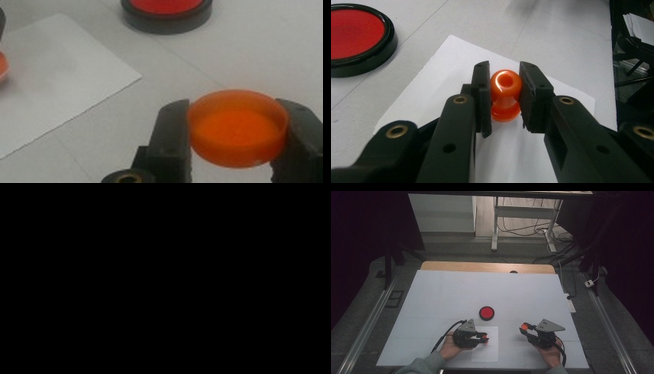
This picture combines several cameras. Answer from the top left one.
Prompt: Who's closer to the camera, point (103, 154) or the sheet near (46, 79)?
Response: point (103, 154)

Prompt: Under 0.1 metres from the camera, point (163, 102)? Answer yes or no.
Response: no

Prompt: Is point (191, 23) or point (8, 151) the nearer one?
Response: point (8, 151)

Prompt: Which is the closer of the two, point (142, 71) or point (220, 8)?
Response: point (142, 71)

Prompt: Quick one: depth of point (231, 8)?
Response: 0.261 metres

